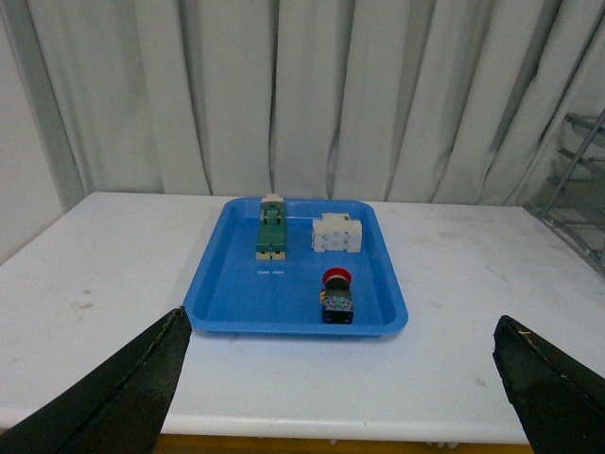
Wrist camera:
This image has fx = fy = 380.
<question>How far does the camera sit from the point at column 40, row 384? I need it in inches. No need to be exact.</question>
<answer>15 in</answer>
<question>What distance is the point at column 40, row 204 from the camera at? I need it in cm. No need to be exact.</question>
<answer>63 cm</answer>
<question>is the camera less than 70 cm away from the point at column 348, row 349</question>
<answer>yes</answer>
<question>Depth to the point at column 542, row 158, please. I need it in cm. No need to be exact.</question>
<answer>68 cm</answer>
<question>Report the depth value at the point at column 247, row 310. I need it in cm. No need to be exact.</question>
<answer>47 cm</answer>
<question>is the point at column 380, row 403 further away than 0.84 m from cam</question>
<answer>no</answer>
